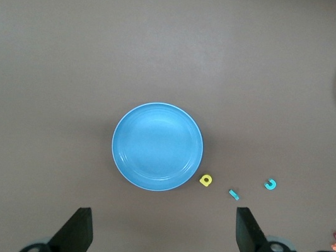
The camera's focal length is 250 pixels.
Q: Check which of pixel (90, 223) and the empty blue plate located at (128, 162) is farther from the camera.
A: The empty blue plate located at (128, 162).
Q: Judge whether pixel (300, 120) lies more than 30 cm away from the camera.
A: Yes.
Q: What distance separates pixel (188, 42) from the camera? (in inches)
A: 20.4 in.
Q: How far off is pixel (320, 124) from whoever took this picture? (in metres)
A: 0.538 m.
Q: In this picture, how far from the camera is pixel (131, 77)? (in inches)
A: 21.1 in.
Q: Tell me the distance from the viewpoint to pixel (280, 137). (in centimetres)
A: 54.6 cm.
